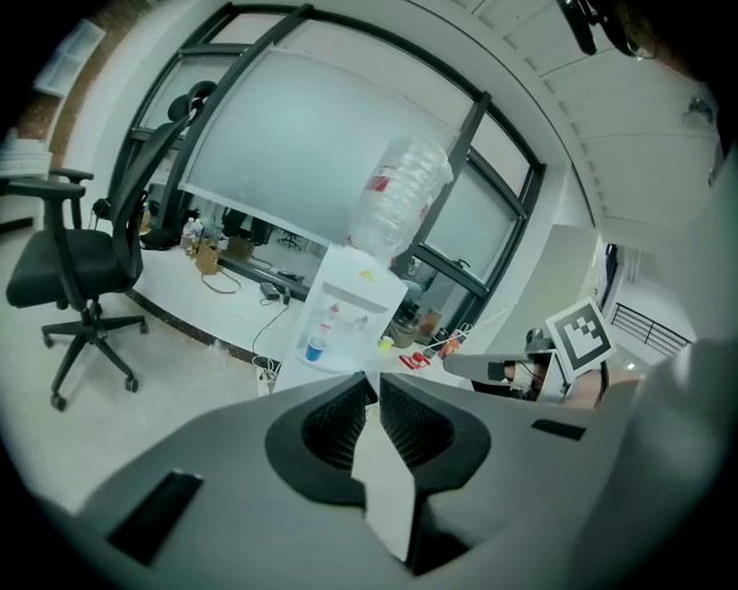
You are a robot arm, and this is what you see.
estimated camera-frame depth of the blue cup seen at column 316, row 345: 592 mm
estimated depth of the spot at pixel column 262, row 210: 950 mm
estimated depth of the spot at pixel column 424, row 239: 1152 mm
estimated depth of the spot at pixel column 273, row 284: 1091 mm
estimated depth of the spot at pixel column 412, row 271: 1274 mm
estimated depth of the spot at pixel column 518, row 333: 1073 mm
